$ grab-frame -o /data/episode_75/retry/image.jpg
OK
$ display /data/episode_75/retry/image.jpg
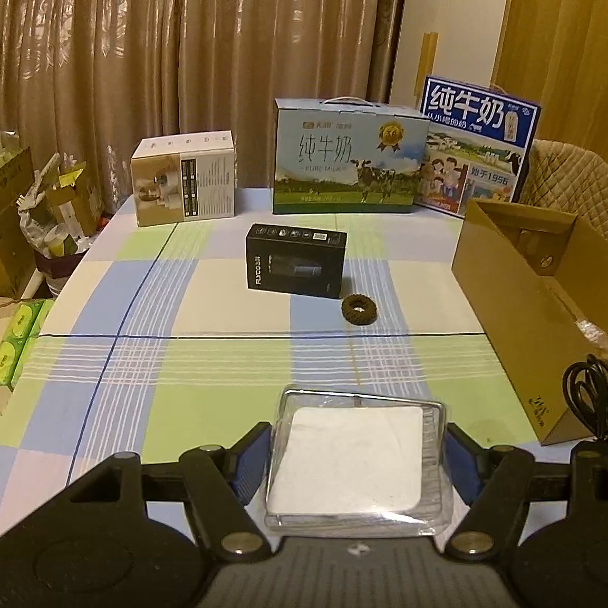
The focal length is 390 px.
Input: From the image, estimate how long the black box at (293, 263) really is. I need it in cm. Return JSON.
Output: {"value_cm": 13}
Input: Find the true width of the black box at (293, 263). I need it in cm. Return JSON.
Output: {"value_cm": 9}
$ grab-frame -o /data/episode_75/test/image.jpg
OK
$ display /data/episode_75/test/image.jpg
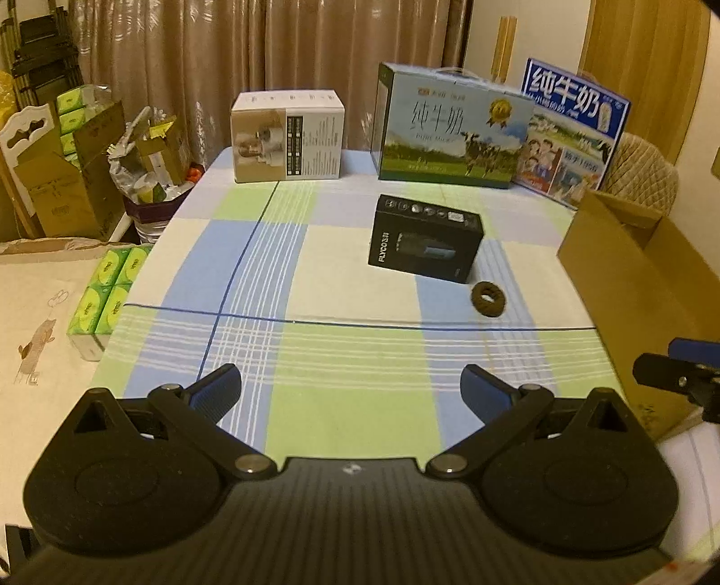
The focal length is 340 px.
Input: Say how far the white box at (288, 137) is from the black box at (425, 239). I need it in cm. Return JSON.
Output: {"value_cm": 29}
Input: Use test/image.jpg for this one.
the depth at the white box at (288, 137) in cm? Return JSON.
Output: {"value_cm": 50}
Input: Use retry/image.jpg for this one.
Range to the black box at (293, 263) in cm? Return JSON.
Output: {"value_cm": 49}
